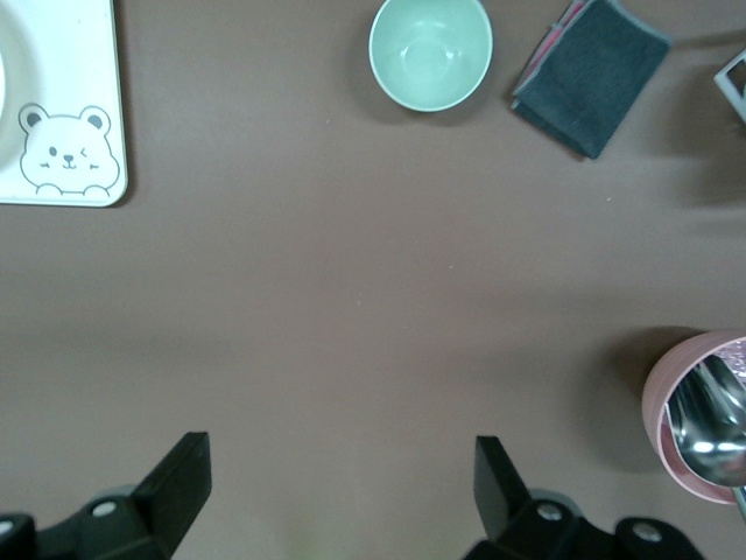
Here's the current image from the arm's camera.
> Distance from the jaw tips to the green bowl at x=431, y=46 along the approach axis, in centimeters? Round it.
34cm
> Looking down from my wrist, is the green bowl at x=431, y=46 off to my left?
No
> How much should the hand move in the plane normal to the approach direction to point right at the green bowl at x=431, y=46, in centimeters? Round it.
7cm to the right, 27cm up
